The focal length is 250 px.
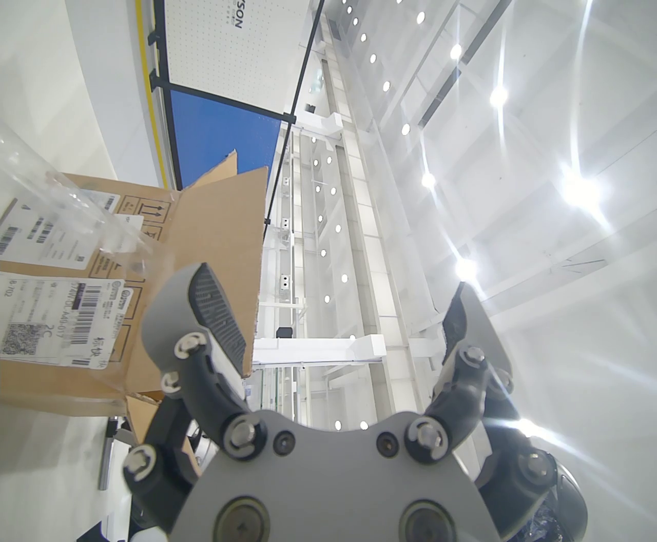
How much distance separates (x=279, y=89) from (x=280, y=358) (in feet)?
16.384

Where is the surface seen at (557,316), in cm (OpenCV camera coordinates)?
(288.4, 59.9, 304.6)

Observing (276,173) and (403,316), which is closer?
(276,173)

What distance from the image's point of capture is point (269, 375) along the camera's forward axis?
6696mm

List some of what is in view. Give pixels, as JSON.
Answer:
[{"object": "clear plastic bag", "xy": [62, 205]}]

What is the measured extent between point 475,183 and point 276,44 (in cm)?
370.6

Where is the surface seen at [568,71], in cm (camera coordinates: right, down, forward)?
(299.8, -257.1, 275.5)

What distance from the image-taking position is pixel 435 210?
4.725 metres

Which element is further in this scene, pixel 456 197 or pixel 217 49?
pixel 456 197

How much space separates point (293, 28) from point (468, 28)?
4226 millimetres

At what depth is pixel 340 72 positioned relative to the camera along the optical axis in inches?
300.79

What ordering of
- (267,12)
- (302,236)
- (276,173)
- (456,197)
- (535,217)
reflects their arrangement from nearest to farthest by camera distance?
1. (267,12)
2. (276,173)
3. (535,217)
4. (456,197)
5. (302,236)

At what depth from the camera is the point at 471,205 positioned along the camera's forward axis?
13.756ft

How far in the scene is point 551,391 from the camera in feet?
9.952

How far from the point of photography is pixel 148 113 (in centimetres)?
185.2

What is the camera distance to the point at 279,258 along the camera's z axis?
701.7cm

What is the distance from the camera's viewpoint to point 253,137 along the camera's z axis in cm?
225.8

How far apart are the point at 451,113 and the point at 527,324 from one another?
391.8 centimetres
